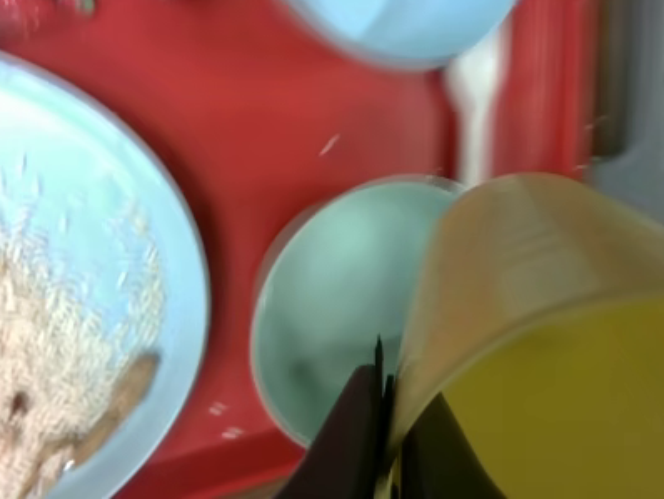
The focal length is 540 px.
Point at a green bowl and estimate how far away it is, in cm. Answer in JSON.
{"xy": [341, 266], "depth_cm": 25.7}
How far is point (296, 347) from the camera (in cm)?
24.8
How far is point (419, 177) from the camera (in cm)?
27.7
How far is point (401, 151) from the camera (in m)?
0.269
